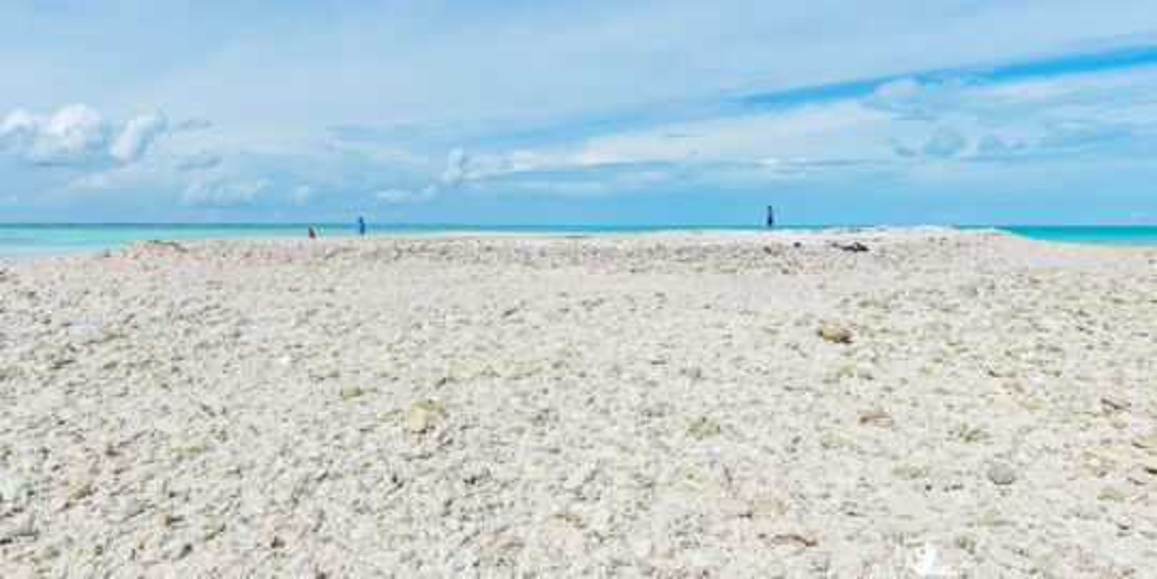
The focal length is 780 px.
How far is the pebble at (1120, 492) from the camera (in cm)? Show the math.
Edges: (1100, 492), (1145, 492)
Actual size ≈ 30.3 cm
Size in pixels = 1145 − 1100 = 45 px
Depth = focal length × actual size / size in pixels = 780 × 30.3 / 45 = 525.2 cm
